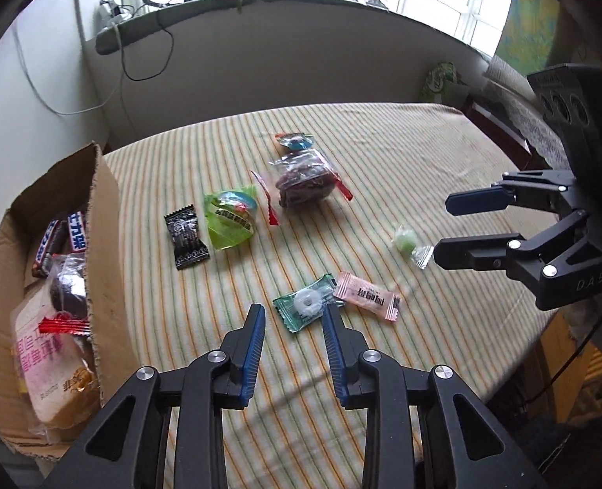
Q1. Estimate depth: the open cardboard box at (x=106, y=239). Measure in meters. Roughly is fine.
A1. 0.14 m

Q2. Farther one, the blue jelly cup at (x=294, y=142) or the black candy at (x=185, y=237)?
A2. the blue jelly cup

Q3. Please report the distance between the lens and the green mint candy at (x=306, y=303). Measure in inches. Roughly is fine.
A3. 6 in

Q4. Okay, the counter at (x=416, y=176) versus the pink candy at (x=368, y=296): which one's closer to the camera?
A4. the pink candy

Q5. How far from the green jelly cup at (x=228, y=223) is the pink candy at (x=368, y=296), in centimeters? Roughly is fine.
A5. 11 cm

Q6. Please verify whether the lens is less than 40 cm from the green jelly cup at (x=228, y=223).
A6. yes

